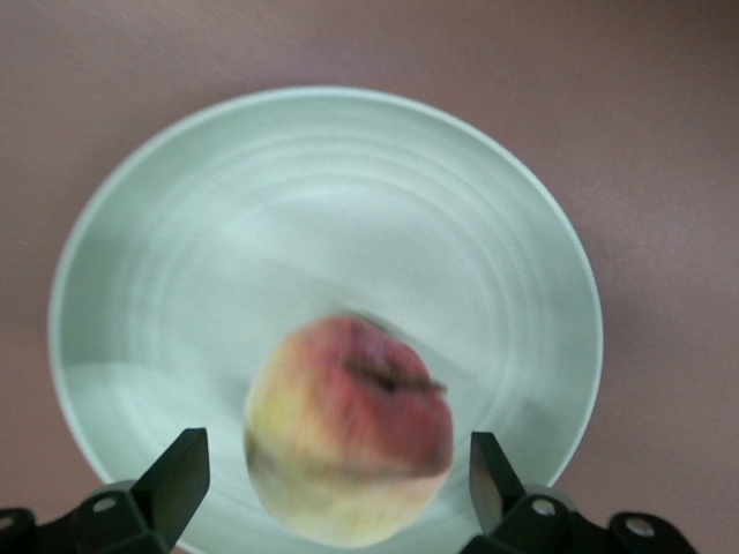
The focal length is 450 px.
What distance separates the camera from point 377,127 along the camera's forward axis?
171 millimetres

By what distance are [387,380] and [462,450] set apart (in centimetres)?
8.2

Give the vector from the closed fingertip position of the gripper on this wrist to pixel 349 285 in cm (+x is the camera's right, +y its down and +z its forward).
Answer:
(0.1, -5.7, 3.3)

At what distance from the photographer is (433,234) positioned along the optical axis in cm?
19.2

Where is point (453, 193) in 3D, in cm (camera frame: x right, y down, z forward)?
(3.4, -3.6, 18.6)

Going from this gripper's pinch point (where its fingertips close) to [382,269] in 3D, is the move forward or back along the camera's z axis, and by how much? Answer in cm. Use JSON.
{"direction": "forward", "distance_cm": 3.2}

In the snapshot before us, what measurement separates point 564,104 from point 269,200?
0.127 m

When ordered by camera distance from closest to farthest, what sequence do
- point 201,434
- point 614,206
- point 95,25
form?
point 201,434 < point 95,25 < point 614,206

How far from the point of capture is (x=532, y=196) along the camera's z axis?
175 millimetres

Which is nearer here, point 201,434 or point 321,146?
point 201,434

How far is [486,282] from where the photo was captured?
197 millimetres

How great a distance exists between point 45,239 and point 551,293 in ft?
0.719

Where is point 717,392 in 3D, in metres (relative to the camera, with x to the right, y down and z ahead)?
(0.171, 0.056, 0.219)

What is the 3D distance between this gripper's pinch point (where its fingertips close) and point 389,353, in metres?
0.037

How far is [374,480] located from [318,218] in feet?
0.341

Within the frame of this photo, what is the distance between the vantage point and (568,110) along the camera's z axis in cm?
18.2

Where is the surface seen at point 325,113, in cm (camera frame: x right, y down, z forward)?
(-1.8, -6.2, 16.6)

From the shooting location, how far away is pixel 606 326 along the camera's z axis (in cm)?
20.8

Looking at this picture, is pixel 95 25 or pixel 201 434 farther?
pixel 95 25

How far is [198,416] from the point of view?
209 mm

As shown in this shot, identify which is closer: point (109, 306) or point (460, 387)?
point (109, 306)

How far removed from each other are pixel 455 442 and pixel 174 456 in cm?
13.6

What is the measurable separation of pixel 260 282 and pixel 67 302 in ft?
0.245

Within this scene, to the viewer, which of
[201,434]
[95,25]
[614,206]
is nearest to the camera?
[201,434]

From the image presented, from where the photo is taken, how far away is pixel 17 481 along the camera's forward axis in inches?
8.87

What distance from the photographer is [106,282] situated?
18.0cm

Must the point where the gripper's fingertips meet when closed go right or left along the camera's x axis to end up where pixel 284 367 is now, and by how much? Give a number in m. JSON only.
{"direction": "left", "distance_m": 0.021}
